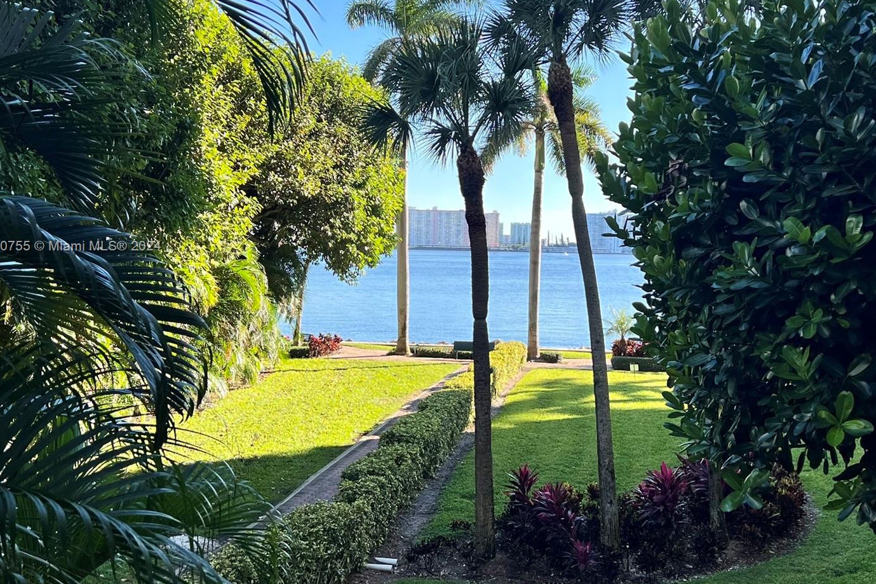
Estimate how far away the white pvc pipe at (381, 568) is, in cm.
723.4
